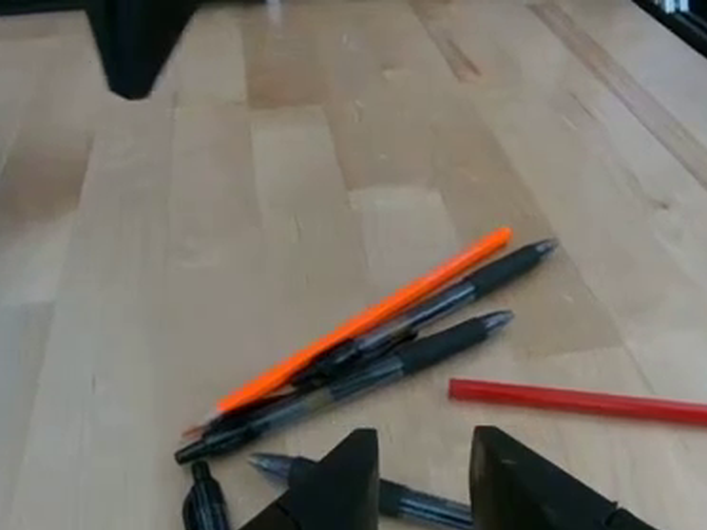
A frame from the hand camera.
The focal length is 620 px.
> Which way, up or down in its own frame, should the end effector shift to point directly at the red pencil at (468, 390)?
It's down in the gripper's frame.
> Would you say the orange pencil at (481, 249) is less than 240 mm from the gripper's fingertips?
Yes.
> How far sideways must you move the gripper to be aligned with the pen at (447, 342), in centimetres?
Something like 2.0 cm right.
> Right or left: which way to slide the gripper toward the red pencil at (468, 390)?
From what I can see, right.
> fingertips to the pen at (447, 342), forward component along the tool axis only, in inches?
I'd say 5.2 in.
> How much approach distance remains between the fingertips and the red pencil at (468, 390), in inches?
Still 4.6 in.
